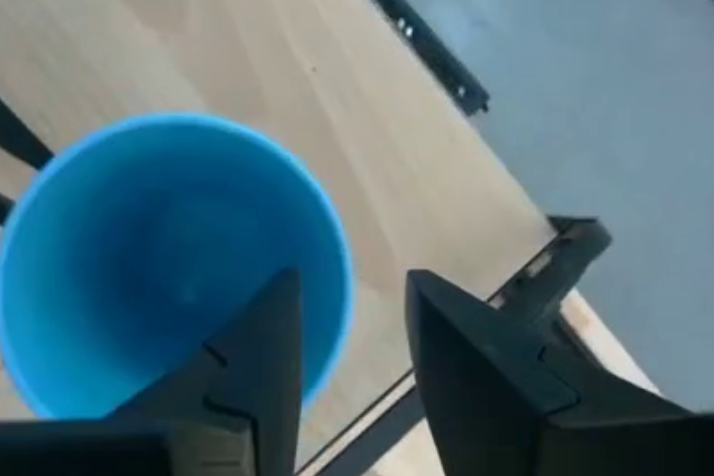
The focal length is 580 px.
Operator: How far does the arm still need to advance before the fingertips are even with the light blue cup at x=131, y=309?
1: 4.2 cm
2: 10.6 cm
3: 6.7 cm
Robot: 3: 6.7 cm
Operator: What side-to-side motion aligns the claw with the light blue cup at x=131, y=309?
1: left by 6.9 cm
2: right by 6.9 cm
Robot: 1: left by 6.9 cm
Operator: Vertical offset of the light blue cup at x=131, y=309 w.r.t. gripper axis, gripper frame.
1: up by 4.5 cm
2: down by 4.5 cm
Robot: 2: down by 4.5 cm
